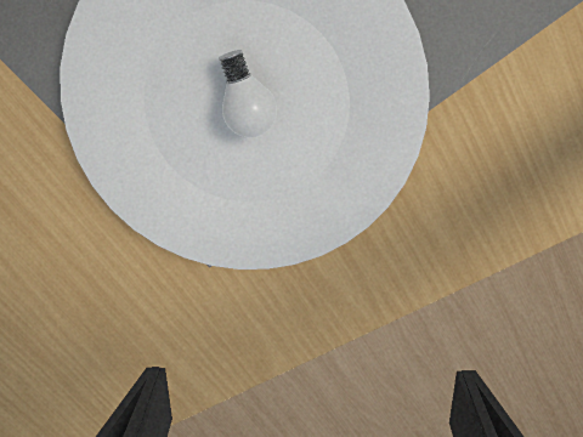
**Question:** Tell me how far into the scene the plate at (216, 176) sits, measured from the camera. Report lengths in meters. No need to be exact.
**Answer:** The depth is 0.42 m.

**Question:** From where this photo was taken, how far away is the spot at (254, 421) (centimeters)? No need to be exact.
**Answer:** Its depth is about 152 cm.

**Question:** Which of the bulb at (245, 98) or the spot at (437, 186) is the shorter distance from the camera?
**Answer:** The bulb at (245, 98) is nearer the lens.

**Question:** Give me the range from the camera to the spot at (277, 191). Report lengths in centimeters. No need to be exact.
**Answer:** 43 cm, roughly.

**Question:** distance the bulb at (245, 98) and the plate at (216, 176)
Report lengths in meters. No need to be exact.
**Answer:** Straight line: 0.08 m.

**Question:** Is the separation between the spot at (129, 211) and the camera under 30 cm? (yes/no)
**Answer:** No.

